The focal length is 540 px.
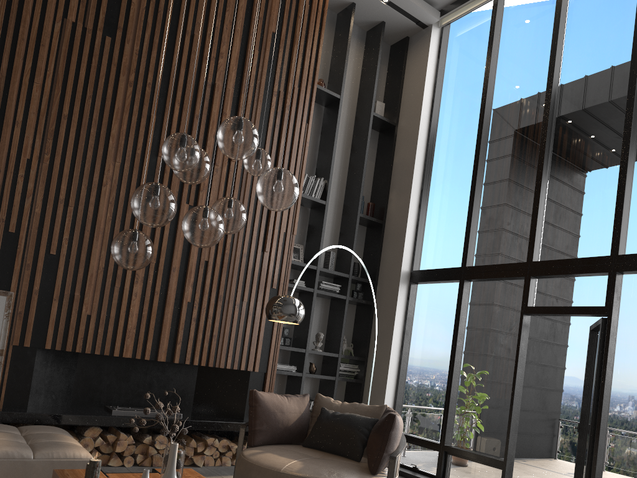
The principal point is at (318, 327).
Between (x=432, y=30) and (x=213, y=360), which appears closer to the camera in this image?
(x=213, y=360)

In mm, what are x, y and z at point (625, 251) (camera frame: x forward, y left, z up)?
(4924, -2776, 692)

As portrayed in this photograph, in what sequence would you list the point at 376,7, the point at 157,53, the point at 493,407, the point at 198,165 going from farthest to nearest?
the point at 376,7, the point at 493,407, the point at 157,53, the point at 198,165

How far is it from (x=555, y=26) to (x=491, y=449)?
4.52 m

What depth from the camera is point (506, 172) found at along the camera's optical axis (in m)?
6.12

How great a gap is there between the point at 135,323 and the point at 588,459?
4.39 meters

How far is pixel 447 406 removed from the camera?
6.20 m

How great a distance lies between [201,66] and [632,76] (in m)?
4.13

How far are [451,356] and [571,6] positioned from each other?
12.9 ft

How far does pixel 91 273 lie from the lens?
16.4 feet

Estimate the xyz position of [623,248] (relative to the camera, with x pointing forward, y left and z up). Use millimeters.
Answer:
(4915, -2754, 719)

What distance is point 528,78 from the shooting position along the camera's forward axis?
606cm

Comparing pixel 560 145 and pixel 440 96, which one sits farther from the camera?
pixel 440 96

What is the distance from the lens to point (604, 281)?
5037 millimetres

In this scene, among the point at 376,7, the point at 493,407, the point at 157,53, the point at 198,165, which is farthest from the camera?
the point at 376,7

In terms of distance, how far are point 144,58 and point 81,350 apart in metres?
2.85

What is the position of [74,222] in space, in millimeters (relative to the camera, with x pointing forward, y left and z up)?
(4939, 2215, 954)

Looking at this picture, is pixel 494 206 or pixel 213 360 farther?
pixel 494 206

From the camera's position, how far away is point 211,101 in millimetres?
5663

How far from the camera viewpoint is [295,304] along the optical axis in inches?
168

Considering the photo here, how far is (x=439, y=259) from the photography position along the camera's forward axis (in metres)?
6.76

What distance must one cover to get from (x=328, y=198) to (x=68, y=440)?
13.5 ft

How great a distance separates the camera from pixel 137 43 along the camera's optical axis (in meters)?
5.18
